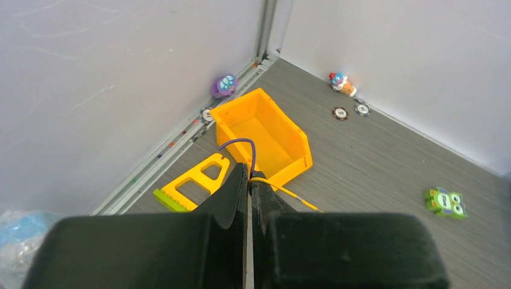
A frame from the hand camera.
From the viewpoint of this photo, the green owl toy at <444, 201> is 50.3 cm away.
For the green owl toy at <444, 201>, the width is 7.3 cm.
